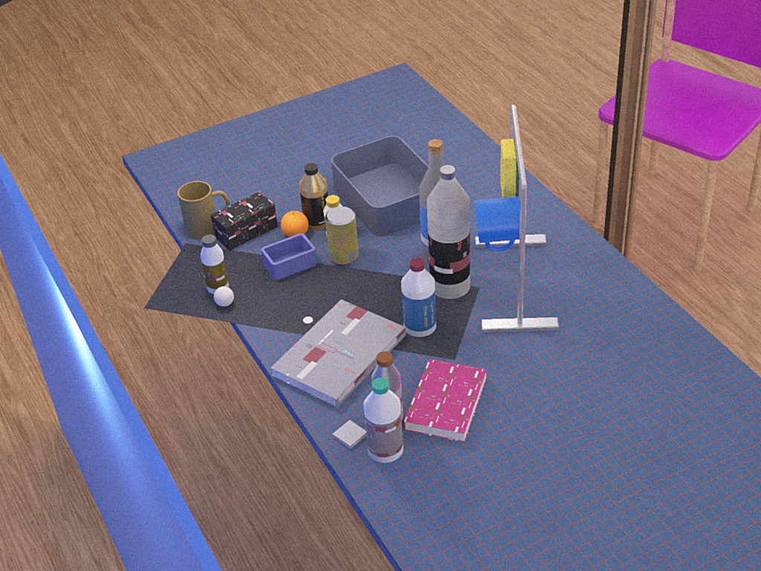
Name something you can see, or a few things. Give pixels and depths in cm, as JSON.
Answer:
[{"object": "bottle", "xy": [449, 236], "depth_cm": 246.8}, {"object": "mug", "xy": [198, 208], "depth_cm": 272.9}]

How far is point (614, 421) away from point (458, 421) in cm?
30.1

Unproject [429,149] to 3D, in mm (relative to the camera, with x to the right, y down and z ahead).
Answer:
(103, -284, 2503)

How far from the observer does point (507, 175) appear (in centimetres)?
239.0

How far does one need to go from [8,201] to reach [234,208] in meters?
0.615

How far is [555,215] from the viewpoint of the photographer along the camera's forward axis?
2781mm

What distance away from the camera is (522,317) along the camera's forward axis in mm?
2527

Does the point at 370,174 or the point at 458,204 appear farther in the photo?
the point at 370,174

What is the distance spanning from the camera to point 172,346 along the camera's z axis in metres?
3.749

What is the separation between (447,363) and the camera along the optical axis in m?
2.401

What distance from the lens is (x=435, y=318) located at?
8.211 feet

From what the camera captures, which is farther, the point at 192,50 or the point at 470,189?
the point at 192,50

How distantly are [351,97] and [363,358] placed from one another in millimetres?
1025

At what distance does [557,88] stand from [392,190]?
6.748 ft

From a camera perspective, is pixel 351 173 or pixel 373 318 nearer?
pixel 373 318

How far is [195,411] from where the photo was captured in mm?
3531

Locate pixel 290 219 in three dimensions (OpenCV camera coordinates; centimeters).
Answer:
(-20.5, -15.0, 273.5)

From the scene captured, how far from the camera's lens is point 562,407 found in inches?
91.66
